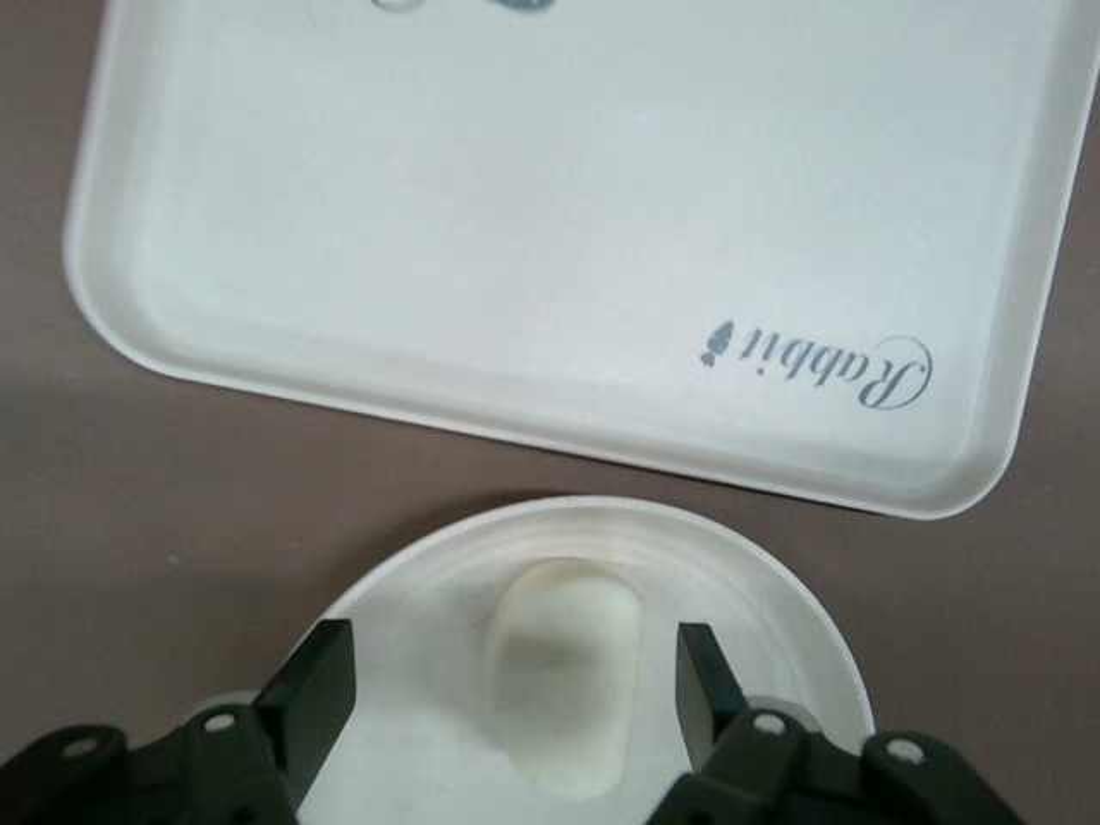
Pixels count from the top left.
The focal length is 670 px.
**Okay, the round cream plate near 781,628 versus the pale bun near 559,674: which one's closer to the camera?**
pale bun

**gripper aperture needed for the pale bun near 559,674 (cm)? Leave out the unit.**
4.1

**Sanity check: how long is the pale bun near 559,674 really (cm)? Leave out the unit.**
6.2

